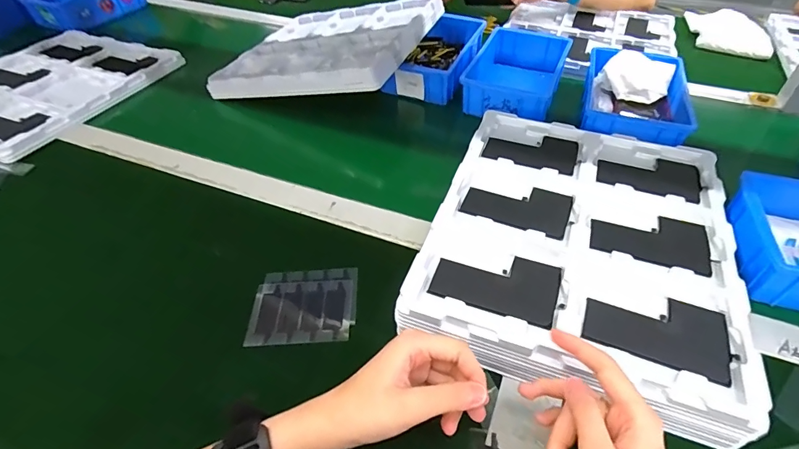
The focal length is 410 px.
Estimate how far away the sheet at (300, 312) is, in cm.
39.8
